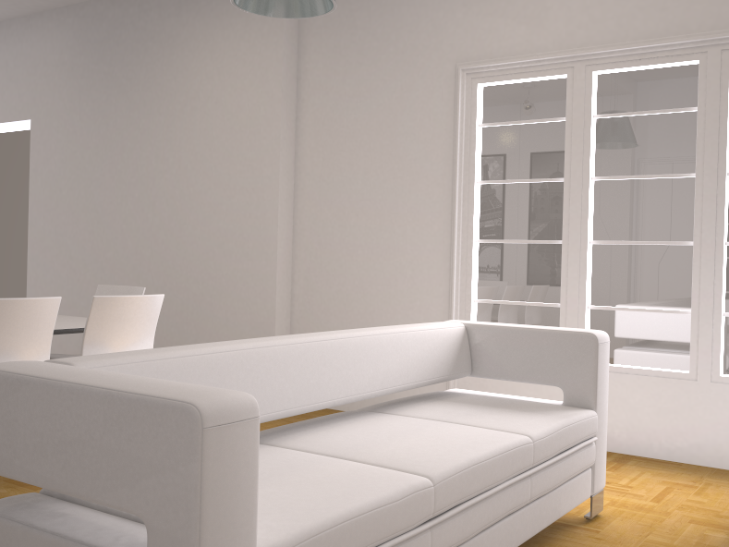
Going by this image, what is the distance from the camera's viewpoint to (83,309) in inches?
301

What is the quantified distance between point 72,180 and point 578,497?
5918 millimetres

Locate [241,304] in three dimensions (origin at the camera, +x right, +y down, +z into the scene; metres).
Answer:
(-0.98, 0.25, 6.55)

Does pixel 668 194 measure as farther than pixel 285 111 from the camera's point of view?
No

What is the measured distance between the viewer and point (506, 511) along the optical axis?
9.31 feet

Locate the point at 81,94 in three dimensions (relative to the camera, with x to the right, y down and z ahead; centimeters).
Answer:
(-265, -168, 767)

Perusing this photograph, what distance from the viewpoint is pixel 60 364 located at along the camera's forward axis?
2117 mm

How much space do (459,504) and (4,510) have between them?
1.31 meters

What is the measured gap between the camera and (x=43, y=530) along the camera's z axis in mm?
1900

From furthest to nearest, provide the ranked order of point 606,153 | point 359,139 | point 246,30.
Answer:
point 246,30
point 359,139
point 606,153

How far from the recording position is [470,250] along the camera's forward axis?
18.5 feet

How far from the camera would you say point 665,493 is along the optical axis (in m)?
4.17

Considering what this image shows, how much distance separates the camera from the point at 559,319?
209 inches

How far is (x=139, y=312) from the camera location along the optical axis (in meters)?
4.39

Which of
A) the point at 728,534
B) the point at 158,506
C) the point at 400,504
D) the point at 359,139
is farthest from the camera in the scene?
the point at 359,139

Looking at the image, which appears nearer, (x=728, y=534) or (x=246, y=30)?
(x=728, y=534)

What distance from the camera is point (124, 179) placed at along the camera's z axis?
7.34 meters

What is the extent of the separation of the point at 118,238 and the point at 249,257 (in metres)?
1.58

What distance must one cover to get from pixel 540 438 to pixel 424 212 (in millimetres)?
2956

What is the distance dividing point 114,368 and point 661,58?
3967 millimetres

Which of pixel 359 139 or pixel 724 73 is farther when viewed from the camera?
pixel 359 139

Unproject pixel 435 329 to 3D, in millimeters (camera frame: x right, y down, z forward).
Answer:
(325, 255, 3743)

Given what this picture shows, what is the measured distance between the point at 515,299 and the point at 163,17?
3.97m
